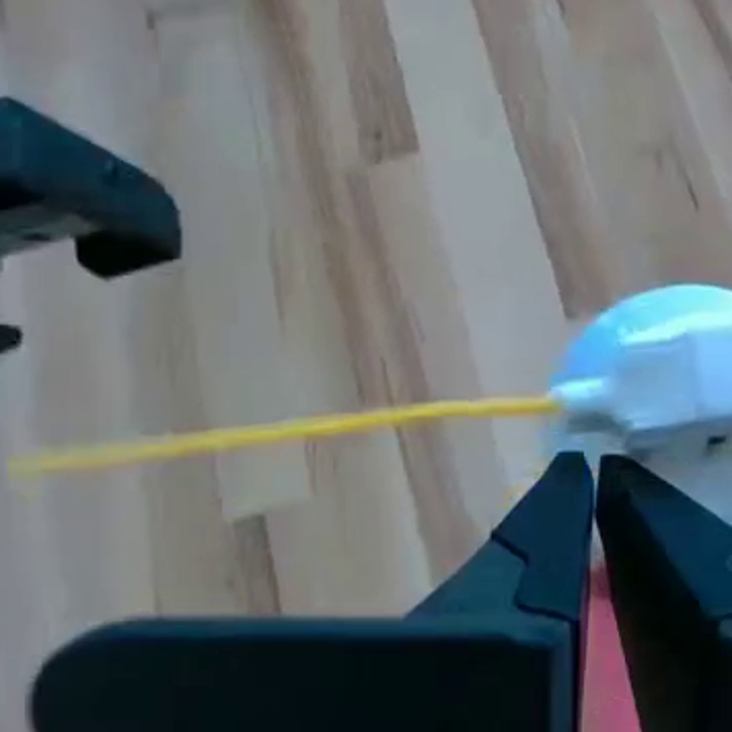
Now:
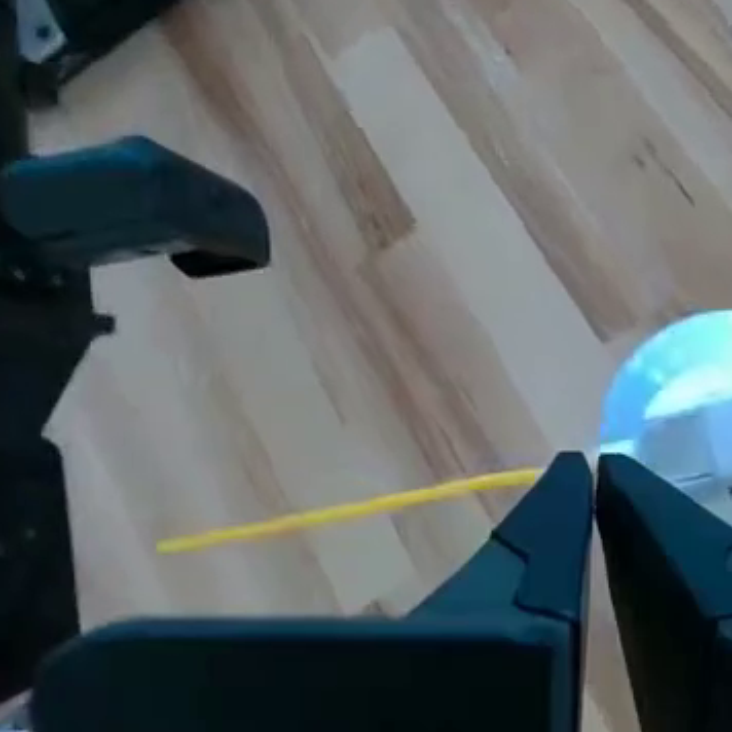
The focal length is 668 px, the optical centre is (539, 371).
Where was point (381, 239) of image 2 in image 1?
[378, 150]
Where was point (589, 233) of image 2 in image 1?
[588, 208]
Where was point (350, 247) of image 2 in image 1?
[345, 150]
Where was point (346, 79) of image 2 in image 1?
out of view
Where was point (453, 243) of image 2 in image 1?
[450, 177]
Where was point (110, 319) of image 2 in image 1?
moved
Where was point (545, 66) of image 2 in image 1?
[595, 35]
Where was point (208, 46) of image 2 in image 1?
out of view
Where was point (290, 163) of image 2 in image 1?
[310, 48]
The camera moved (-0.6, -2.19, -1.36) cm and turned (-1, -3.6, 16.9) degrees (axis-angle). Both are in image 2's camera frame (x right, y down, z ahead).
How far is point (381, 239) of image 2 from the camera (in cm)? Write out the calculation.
Same point in image 1: (378, 150)
Lens distortion: small
Corrected for the turn = (378, 150) rotated by (1, 3.6, -16.9) degrees = (362, 191)
Shift in y = 191 - 239 = -48 px
Pixels from centre = 191 - 371 = -180 px
Depth = (focal length * move down - pixels from centre * move ahead) / shift = (668 * (-2.19) - (-180) * (-1.36)) / (-48) = (-1462.92 - 244.8) / (-48) = -1707.72 / (-48) = 35.6 cm
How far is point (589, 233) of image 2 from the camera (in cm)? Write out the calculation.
Same point in image 1: (588, 208)
Lens distortion: small
Corrected for the turn = (588, 208) rotated by (1, 3.6, -16.9) degrees = (578, 182)
Shift in y = 182 - 233 = -51 px
Pixels from centre = 182 - 371 = -189 px
Depth = (focal length * move down - pixels from centre * move ahead) / shift = (668 * (-2.19) - (-189) * (-1.36)) / (-51) = (-1462.92 - 257.04) / (-51) = -1719.96 / (-51) = 33.7 cm
